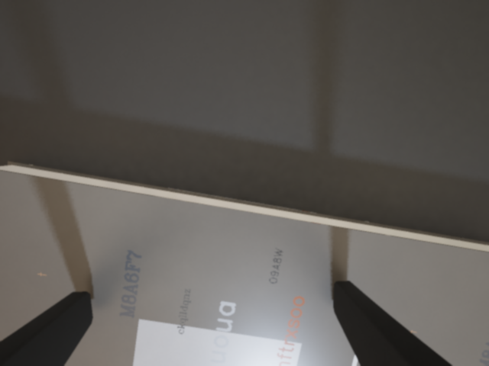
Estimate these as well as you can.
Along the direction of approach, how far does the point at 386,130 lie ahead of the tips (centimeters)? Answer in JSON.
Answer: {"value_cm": 2.1}
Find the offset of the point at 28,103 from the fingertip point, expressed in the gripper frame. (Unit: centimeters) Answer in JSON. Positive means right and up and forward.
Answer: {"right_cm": -8.3, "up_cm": 8.1, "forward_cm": 2.5}
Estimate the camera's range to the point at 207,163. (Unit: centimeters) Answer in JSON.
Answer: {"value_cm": 12.7}
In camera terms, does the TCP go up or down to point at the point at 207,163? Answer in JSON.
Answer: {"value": "up"}
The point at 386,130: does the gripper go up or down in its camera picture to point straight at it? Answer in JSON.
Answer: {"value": "up"}
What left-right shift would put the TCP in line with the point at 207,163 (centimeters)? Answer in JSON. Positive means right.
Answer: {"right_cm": -0.4}
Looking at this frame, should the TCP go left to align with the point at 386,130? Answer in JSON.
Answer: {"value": false}
